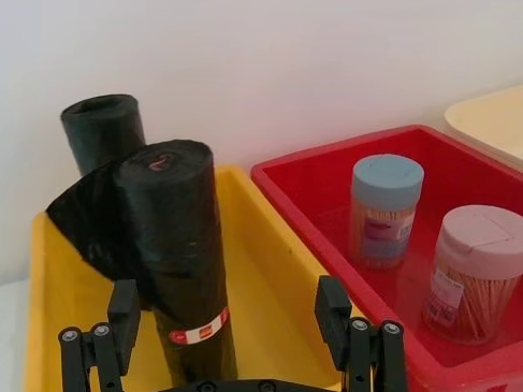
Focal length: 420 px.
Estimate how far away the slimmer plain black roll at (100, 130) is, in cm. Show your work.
True size ≈ 4.6 cm
Endpoints: (69, 143), (139, 116)
Size in the image = √((139 − 69)² + (143 − 116)²) = 75 px
Depth = focal length × true size ÷ size in the image = 420 × 4.6 ÷ 75 = 25.8 cm
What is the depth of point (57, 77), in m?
0.308
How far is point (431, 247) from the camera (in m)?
0.369
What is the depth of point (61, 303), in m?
0.317
